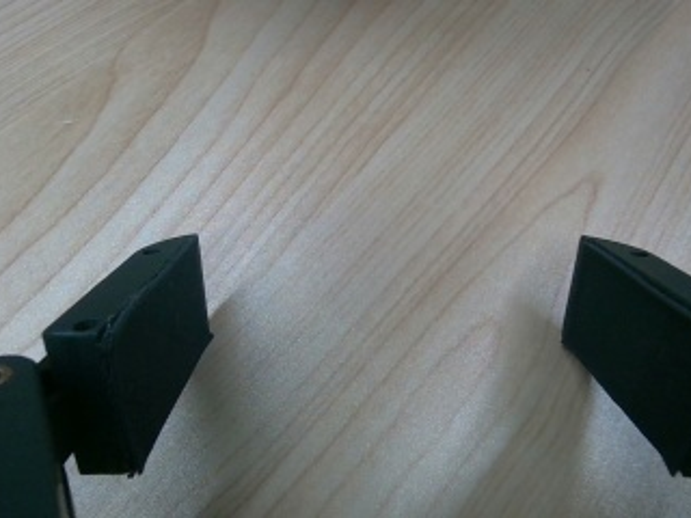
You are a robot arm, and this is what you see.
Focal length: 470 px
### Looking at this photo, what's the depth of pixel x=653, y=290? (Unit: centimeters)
6.8 cm.

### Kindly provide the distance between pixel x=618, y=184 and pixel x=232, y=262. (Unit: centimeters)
10.0 cm.

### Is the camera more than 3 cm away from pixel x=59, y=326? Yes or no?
Yes.

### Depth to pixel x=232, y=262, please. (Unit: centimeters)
11.1 cm.

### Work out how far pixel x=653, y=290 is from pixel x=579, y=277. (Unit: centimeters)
1.7 cm.

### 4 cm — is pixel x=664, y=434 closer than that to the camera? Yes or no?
No.

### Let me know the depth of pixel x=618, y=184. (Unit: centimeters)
12.0 cm.

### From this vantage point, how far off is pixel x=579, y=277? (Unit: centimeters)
8.5 cm.

